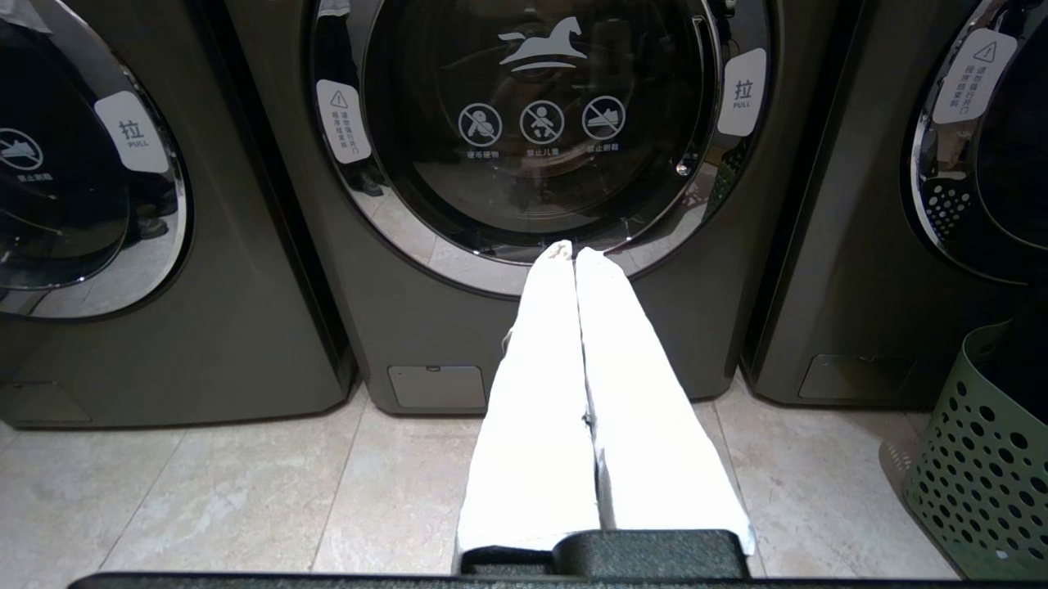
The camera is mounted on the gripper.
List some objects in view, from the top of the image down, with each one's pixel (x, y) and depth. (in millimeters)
- dark gray washing machine: [432, 150]; 658 mm
- dark gray washing machine: [912, 228]; 703 mm
- dark gray washing machine: [150, 275]; 766 mm
- green plastic laundry basket: [977, 484]; 652 mm

